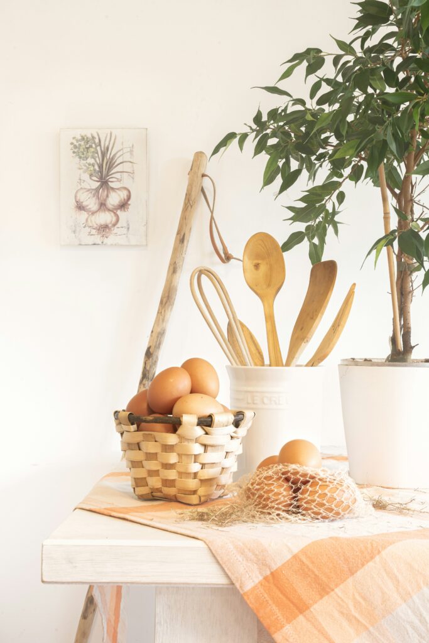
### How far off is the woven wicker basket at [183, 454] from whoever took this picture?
3.3 ft.

